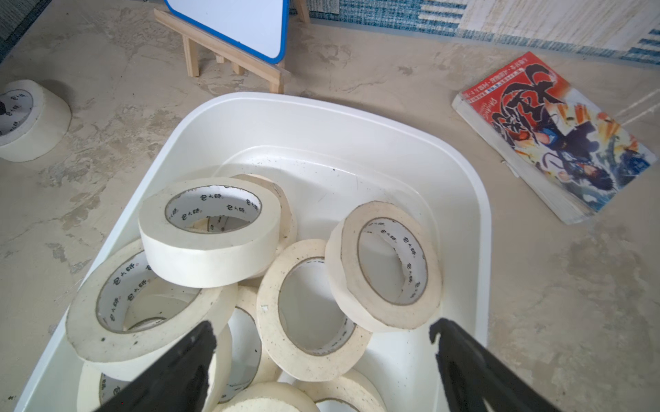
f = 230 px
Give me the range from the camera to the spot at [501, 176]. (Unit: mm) The depth is 313 mm.
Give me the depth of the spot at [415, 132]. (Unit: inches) That's 9.3 in.
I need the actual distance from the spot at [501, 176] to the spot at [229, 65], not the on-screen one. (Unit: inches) Approximately 18.1 in.
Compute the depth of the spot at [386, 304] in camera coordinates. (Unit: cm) It's roughly 20.4 cm from the lens.
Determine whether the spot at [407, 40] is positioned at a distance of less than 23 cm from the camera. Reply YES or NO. NO.
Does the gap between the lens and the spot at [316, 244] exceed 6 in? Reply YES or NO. YES.
